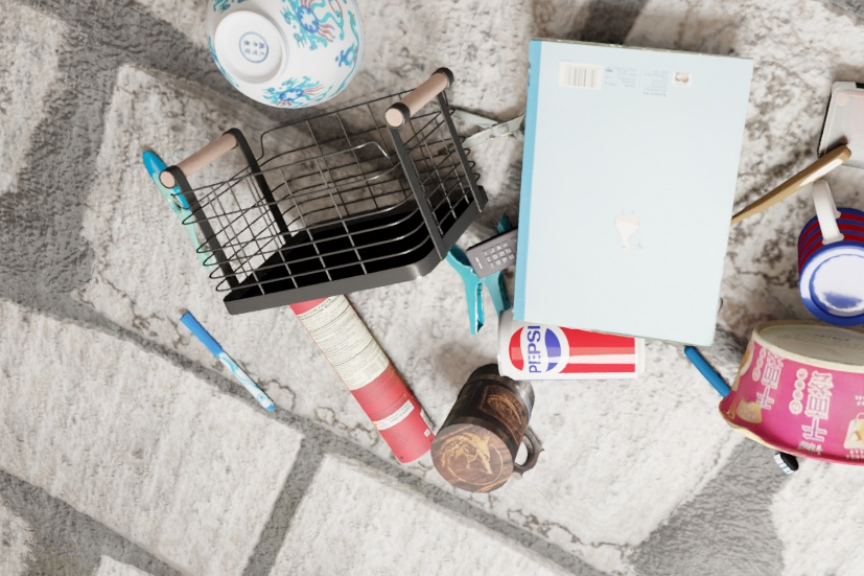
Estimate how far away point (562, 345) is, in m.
0.85
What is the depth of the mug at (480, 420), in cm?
94.4
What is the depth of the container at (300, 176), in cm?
82.6
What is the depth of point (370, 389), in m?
0.95
